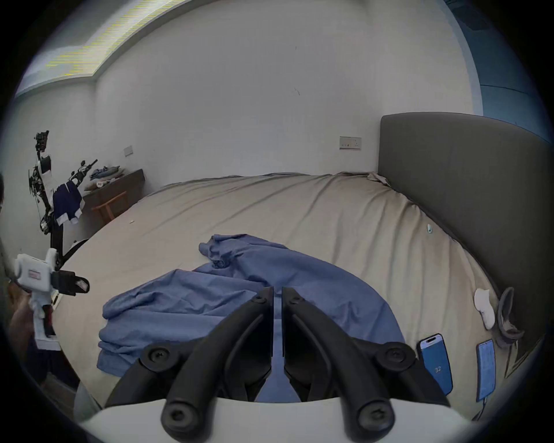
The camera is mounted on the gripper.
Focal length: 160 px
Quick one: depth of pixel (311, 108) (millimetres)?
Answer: 990 mm
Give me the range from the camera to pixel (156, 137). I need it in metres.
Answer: 1.152 m
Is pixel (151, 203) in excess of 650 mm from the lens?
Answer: yes
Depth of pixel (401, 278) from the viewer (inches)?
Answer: 12.9 in
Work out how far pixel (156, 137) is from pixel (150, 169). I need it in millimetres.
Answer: 358 mm
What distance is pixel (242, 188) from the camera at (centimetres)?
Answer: 101.6 cm
